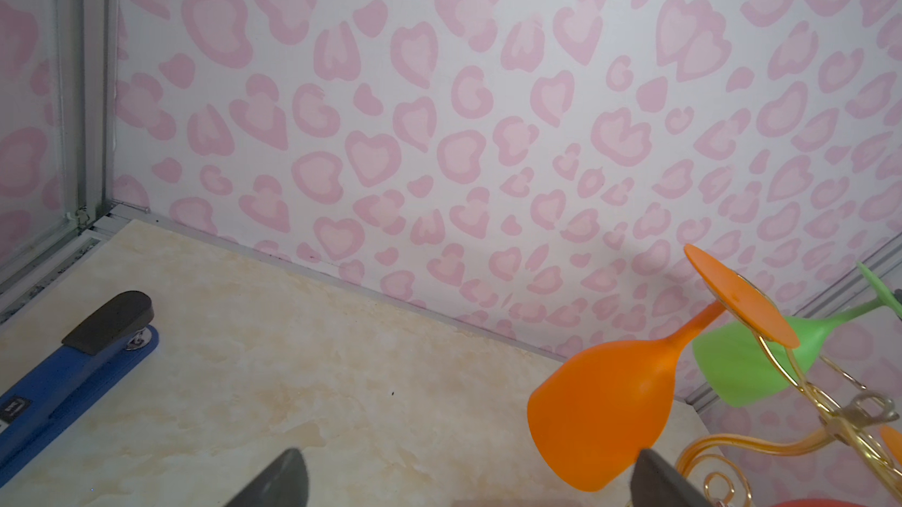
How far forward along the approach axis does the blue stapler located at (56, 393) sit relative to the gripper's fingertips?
137 millimeters
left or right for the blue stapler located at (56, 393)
Left
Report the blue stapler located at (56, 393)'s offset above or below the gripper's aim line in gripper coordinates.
115 millimeters down
